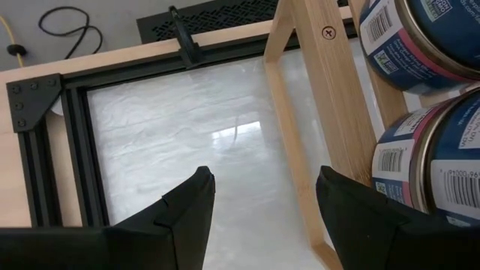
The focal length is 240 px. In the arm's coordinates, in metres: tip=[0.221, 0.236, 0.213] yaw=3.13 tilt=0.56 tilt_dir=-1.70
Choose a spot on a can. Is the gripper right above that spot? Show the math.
Can: pixel (407, 59)
Where the gripper would land: (239, 185)
Error right in the picture ~ 0.071 m
Error up in the picture ~ 0.057 m
Picture right, in the arm's axes = (cos(yaw), sin(yaw)) = (cos(3.13), sin(3.13)) = (-1.000, 0.012)
Picture up, in the arm's axes = (-sin(yaw), cos(yaw)) = (-0.012, -1.000)
Move = error right * picture right + error up * picture up = 0.071 * (-1.000, 0.012) + 0.057 * (-0.012, -1.000) = (-0.072, -0.056) m
Goal = tip + move = (0.221, 0.236) + (-0.072, -0.056) = (0.149, 0.180) m
Distance to move = sqrt((-0.072)**2 + (-0.056)**2) = 0.091 m
Lined up (within 0.02 m)? 0.091 >= 0.02, so no
